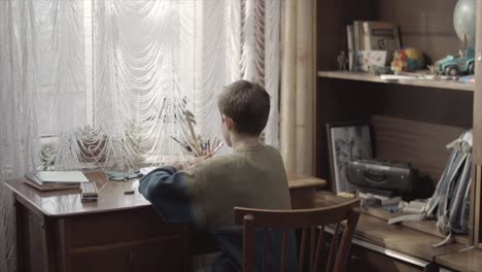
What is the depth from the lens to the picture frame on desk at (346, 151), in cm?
348.2
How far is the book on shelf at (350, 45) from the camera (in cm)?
342.6
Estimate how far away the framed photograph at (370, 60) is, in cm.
332.2
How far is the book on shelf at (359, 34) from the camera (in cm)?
340.0
